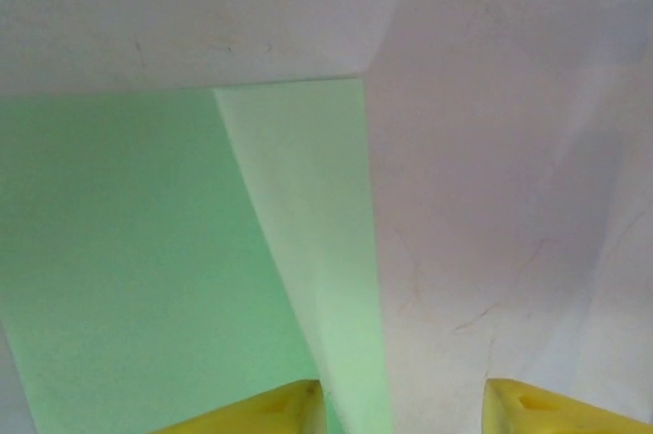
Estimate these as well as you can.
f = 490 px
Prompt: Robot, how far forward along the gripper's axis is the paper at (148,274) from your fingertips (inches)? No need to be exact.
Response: 1 in forward.

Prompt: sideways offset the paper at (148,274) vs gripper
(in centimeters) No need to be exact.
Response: It comes to 6 cm left.

